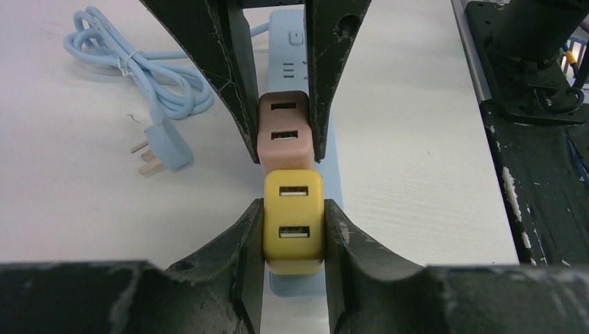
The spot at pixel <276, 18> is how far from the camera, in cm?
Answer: 22 cm
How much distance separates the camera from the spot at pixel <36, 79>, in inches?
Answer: 12 in
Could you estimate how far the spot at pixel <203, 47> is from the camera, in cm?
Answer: 10 cm
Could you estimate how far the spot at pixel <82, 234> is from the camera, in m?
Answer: 0.21 m
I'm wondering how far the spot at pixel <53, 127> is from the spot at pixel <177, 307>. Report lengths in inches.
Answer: 12 in
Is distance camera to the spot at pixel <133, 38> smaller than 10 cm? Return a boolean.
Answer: False
